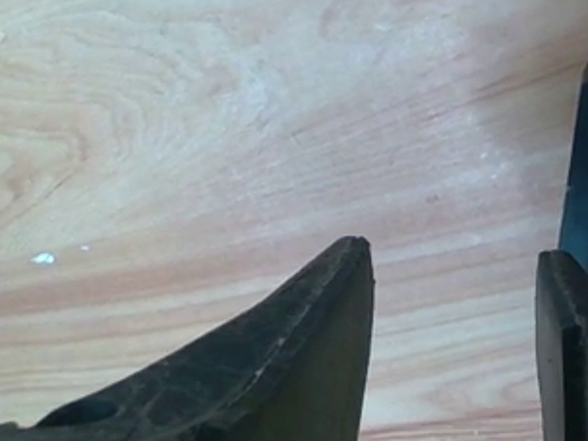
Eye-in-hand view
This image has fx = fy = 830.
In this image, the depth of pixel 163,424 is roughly 76 millimetres.
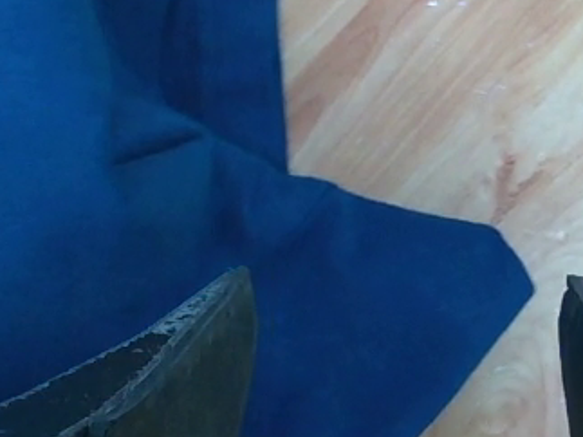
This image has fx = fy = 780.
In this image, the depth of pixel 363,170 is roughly 227 millimetres.
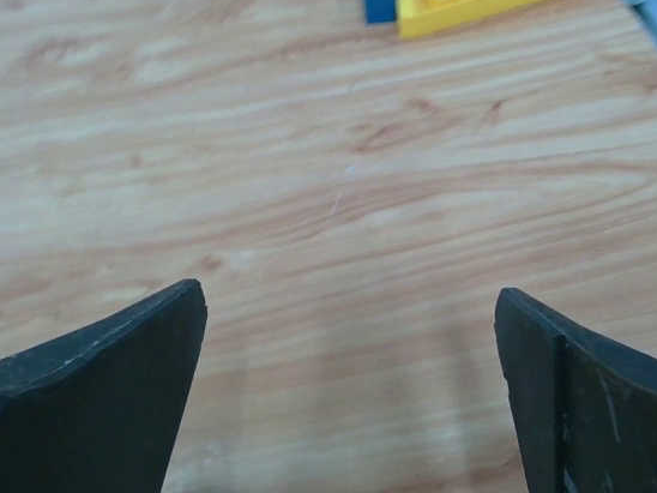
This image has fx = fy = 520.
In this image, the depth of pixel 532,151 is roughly 254 millimetres.
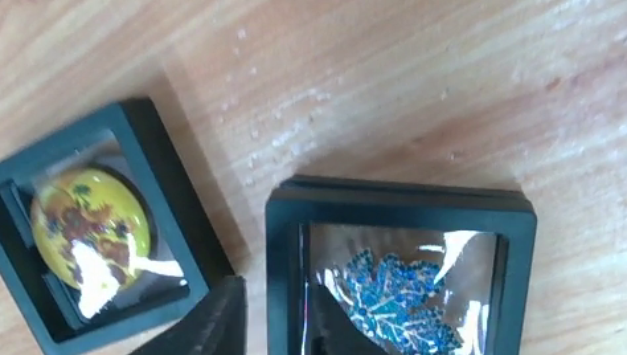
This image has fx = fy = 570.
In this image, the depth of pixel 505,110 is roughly 155 millimetres.
